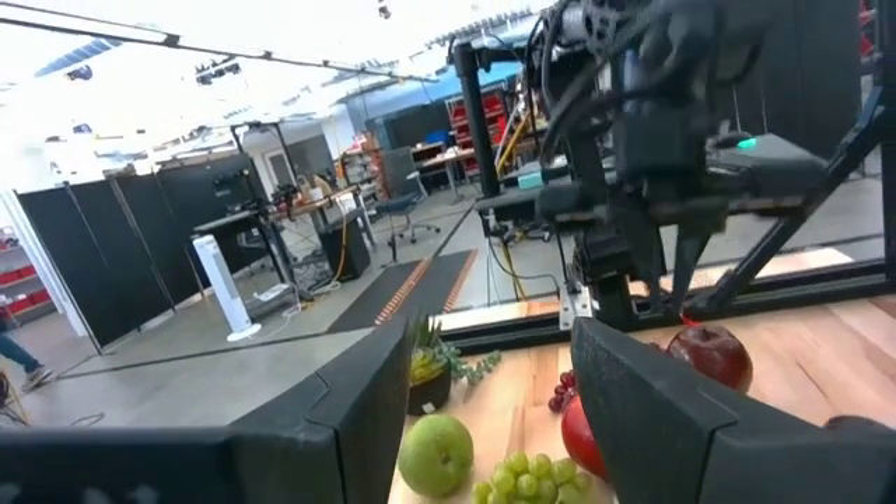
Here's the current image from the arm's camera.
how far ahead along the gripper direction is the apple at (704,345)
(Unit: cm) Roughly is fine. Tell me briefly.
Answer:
Something like 30 centimeters.
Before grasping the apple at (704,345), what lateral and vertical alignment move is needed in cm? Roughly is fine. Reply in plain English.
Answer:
24 centimeters to the right and 18 centimeters down, then it's aligned.
